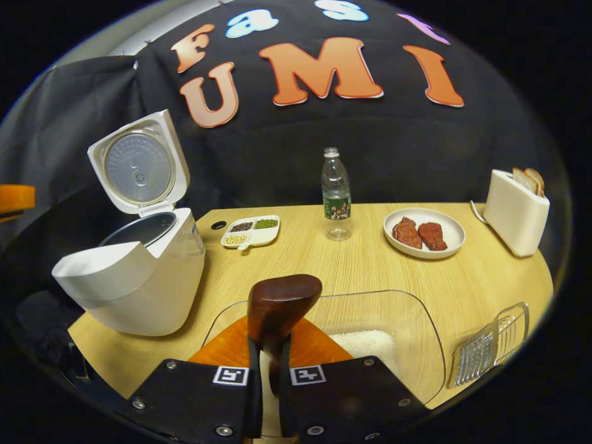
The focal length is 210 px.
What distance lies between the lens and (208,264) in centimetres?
45.6

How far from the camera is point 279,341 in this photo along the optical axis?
0.297 ft

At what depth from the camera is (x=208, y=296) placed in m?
0.344

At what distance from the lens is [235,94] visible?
21.94 inches

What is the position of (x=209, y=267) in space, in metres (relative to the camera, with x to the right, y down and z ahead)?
(-0.207, 0.128, 0.442)

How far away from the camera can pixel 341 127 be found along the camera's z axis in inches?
21.97

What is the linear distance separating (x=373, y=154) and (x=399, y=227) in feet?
0.949

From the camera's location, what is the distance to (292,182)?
73.0 centimetres

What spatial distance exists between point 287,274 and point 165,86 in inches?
36.20

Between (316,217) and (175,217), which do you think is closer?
(175,217)

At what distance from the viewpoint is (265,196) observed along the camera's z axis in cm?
79.6

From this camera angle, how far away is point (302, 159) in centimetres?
66.5

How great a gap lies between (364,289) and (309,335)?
244 millimetres

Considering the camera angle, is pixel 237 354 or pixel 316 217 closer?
pixel 237 354

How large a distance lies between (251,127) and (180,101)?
13.62 inches

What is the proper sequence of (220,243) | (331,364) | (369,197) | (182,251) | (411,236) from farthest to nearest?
(369,197) > (220,243) > (411,236) > (182,251) > (331,364)

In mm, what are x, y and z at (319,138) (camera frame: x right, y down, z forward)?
(85, -307, 601)
